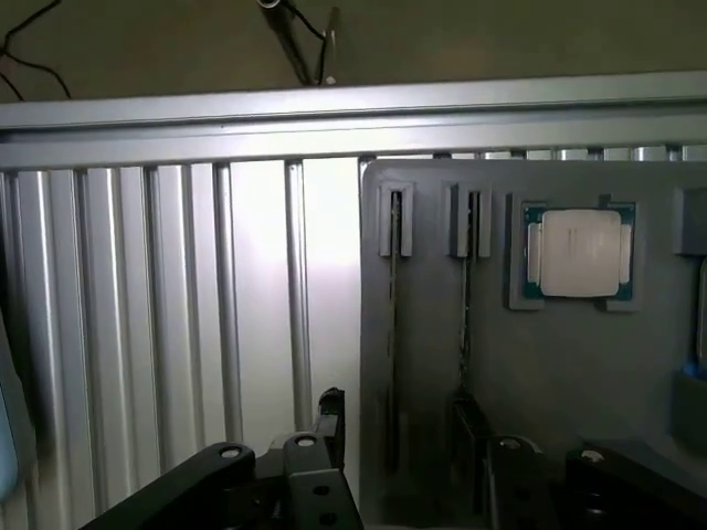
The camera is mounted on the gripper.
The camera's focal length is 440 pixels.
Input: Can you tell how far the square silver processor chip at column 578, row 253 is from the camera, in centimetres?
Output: 20.7 cm
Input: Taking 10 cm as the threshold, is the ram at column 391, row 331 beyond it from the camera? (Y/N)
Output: Y
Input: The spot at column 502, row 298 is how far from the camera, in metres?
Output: 0.222 m
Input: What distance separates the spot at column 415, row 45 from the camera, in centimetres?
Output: 104.1 cm
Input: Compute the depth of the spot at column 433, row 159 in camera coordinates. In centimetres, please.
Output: 22.3 cm
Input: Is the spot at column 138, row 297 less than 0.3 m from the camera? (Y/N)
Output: Y
